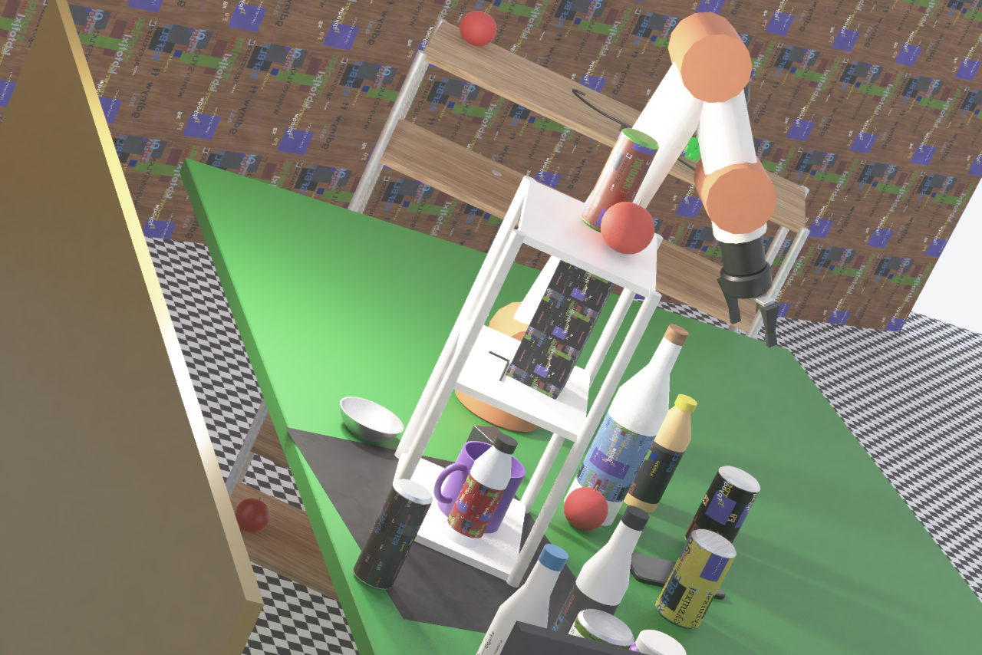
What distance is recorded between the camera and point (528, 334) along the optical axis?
3.474 meters

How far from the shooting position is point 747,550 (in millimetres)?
3936

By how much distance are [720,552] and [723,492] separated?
27.7 cm

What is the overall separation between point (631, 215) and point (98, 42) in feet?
9.980

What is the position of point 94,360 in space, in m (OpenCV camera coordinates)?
(-0.508, 0.043, 3.443)

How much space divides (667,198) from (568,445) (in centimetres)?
370.9

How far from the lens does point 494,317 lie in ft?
13.146

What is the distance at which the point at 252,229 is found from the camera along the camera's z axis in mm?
4269

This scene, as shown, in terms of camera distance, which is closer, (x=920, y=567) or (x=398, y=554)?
(x=398, y=554)

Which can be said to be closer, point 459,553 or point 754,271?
point 459,553

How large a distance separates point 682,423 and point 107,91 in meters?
2.780

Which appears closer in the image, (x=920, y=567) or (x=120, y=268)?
(x=120, y=268)

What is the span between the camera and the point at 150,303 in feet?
10.778

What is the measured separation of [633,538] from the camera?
3.242 m

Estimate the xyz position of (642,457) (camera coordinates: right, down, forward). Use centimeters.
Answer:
(21.2, 18.2, 375.8)

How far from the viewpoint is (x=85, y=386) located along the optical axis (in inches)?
135.76

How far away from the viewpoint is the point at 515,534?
3601mm
